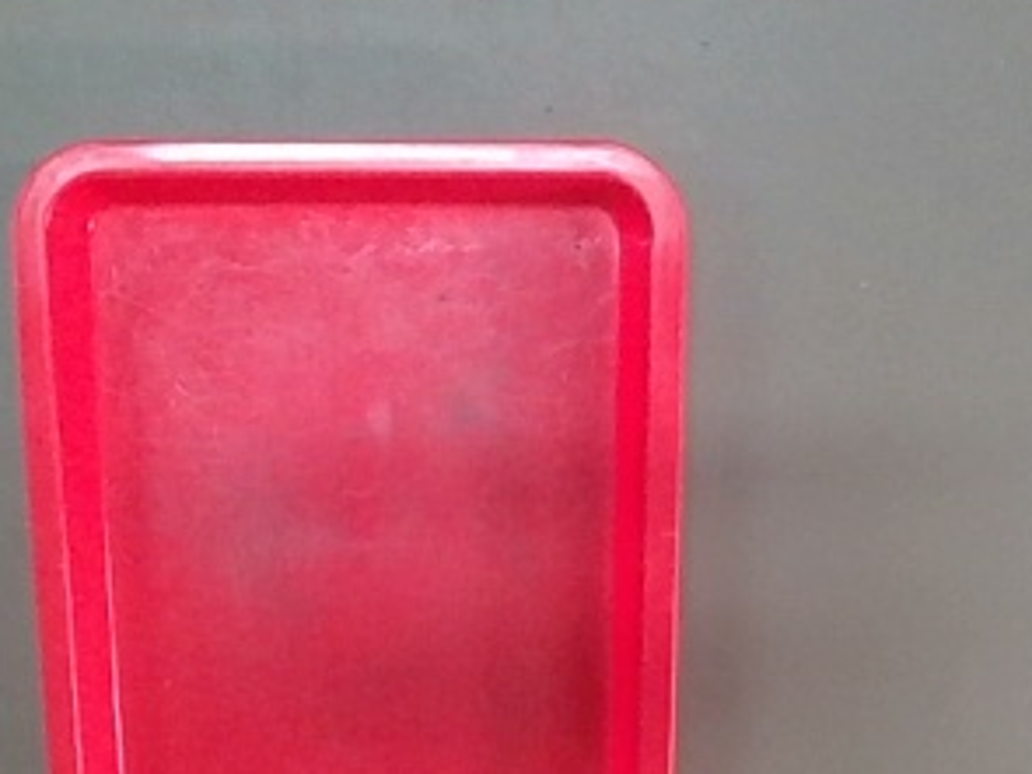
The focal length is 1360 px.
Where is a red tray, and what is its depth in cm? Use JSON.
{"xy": [82, 548], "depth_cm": 56.1}
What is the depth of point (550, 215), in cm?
55.5
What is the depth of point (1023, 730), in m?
0.610
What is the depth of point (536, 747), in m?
0.602
